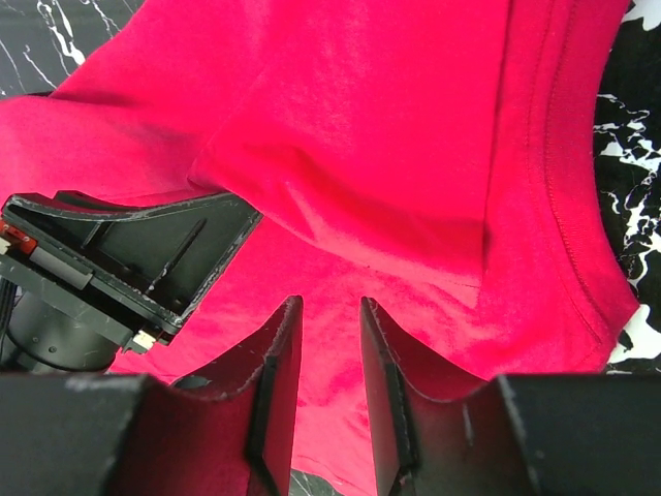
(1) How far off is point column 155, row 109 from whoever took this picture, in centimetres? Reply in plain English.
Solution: Point column 155, row 109 appears at a camera distance of 24.3 centimetres.
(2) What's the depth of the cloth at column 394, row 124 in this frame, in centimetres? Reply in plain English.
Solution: In camera coordinates, the cloth at column 394, row 124 has a depth of 18.5 centimetres.
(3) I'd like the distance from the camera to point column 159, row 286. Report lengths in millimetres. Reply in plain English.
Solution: The camera is separated from point column 159, row 286 by 209 millimetres.
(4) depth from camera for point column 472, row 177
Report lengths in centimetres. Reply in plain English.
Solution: Point column 472, row 177 is at a depth of 17.8 centimetres.
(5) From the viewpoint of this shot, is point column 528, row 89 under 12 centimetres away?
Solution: No.
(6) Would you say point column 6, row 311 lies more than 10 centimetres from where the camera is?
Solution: Yes.
